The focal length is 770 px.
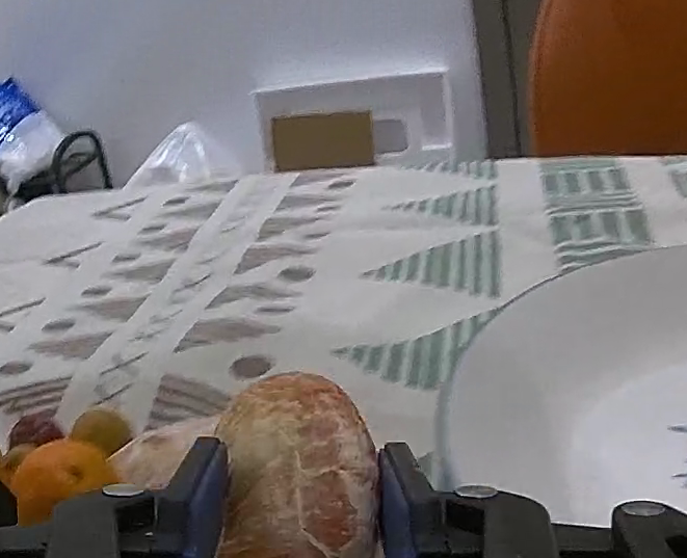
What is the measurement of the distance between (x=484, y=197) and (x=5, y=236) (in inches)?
14.83

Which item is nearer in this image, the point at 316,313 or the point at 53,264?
the point at 316,313

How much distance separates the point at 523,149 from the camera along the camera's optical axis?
5.748ft

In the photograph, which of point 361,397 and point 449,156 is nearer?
point 361,397

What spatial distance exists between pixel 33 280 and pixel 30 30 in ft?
5.600

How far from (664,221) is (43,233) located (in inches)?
17.60

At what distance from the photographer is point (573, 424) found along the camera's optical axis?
26.9cm

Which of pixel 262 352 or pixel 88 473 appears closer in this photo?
pixel 88 473

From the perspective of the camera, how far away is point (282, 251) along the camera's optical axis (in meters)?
0.458

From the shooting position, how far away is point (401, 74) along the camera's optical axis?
5.657 feet

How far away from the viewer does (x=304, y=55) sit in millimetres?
1785

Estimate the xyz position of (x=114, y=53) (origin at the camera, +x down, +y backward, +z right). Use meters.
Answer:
(-0.585, -1.894, -0.589)

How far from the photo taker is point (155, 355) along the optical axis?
35.8cm

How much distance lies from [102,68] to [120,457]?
1835 mm

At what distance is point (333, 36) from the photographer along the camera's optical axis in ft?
5.740

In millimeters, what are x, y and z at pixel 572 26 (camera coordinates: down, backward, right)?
(-236, -683, 217)

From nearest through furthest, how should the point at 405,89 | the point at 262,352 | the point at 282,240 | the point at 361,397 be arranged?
the point at 361,397 → the point at 262,352 → the point at 282,240 → the point at 405,89

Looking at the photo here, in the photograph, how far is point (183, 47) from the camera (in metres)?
1.846

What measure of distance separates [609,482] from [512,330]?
0.068 meters

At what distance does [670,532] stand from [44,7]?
212.3 centimetres

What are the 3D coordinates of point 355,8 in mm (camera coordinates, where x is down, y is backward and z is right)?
(-619, -1709, 32)

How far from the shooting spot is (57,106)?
78.95 inches

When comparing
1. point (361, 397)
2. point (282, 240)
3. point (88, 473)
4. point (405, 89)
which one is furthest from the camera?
point (405, 89)
